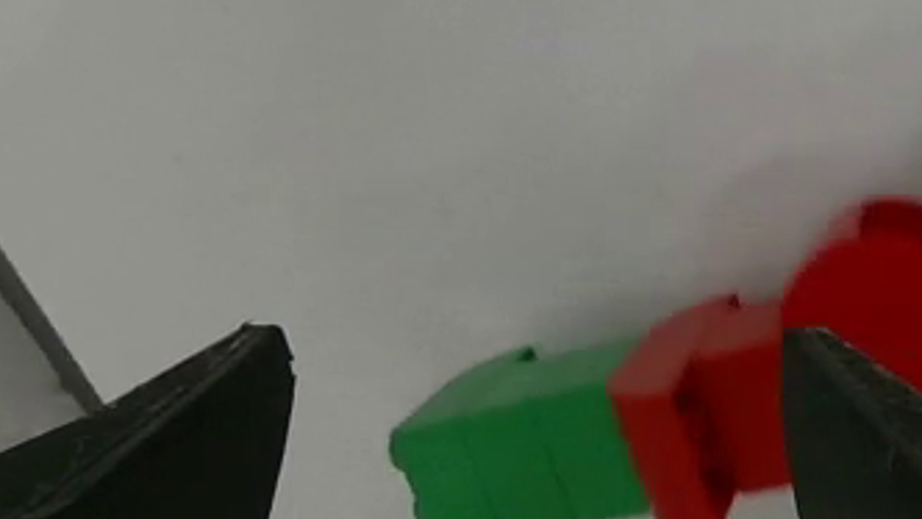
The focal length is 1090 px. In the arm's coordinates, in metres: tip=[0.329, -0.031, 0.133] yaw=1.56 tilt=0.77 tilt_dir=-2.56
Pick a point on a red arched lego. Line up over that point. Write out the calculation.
Red arched lego: at (890, 273)
Going straight down, the gripper lands at: (787, 177)
Offset right in the picture ~ 0.033 m
Offset up in the picture ~ -0.008 m
Picture right, in the arm's axes = (cos(yaw), sin(yaw)) = (cos(1.56), sin(1.56)) = (0.011, 1.000)
Picture up, in the arm's axes = (-sin(yaw), cos(yaw)) = (-1.000, 0.011)
Move = offset right * picture right + offset up * picture up = 0.033 * (0.011, 1.000) + (-0.008) * (-1.000, 0.011) = (0.008, 0.033) m
Goal = tip + move = (0.329, -0.031) + (0.008, 0.033) = (0.337, 0.002) m
Length of the move = sqrt(0.008**2 + 0.033**2) = 0.034 m
Lined up to begin with (within 0.02 m)? 0.034 >= 0.02, so no
